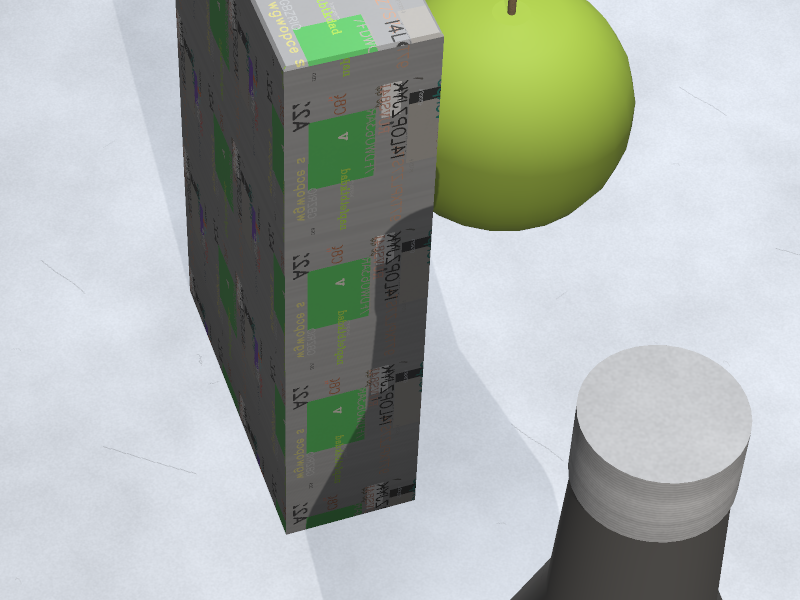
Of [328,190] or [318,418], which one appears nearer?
[328,190]

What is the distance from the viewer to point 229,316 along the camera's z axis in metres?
0.678

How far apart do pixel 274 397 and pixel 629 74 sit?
16.2cm

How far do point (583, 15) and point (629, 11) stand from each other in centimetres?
10.6

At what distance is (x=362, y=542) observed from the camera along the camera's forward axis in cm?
67.4

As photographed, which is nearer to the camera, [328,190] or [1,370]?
[328,190]

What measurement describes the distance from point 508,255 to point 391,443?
10.8 centimetres

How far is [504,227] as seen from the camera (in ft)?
2.393

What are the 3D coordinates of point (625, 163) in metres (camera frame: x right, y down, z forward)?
(0.072, -0.044, 0.774)

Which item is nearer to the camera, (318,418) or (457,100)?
(318,418)

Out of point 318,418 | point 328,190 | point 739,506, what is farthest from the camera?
point 739,506

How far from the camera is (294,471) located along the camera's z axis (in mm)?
653

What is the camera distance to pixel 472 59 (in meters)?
0.702

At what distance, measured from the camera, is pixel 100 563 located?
66.7 centimetres

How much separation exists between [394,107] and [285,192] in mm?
33

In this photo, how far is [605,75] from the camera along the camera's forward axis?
0.712m

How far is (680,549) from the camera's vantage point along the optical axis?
0.420 m

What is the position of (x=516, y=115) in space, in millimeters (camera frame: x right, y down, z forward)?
(34, -53, 699)

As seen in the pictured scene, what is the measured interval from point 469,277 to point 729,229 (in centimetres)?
8.5

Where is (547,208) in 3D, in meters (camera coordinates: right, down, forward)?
(0.044, -0.027, 0.720)

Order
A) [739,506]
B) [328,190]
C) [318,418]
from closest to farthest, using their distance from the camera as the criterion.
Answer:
[328,190] → [318,418] → [739,506]

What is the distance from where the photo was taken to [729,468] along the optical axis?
407 mm

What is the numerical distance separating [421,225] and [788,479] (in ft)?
0.526
